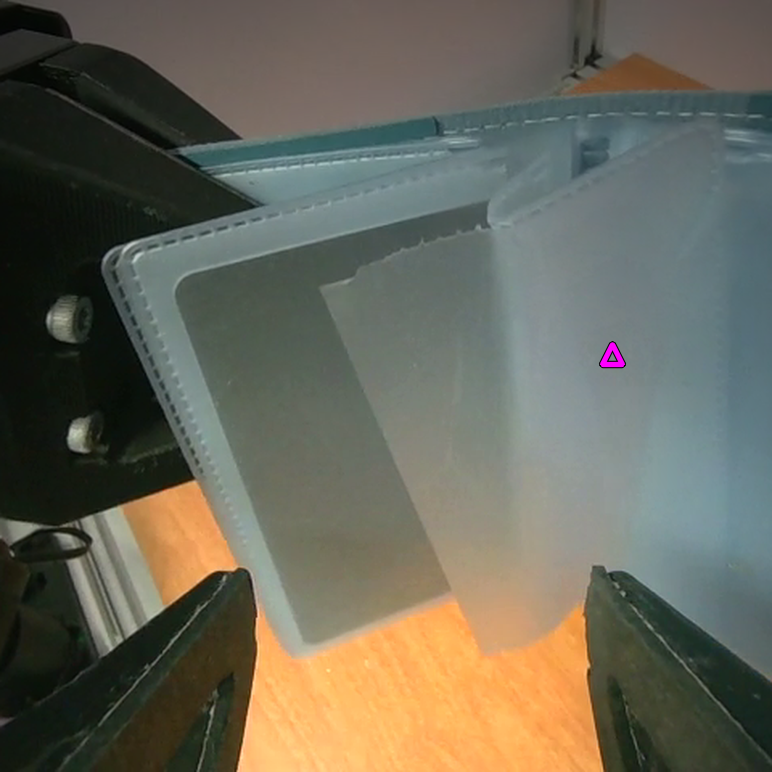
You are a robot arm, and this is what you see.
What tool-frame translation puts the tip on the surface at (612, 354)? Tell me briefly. That's 2.6 centimetres to the right, 3.8 centimetres up and 0.7 centimetres forward.
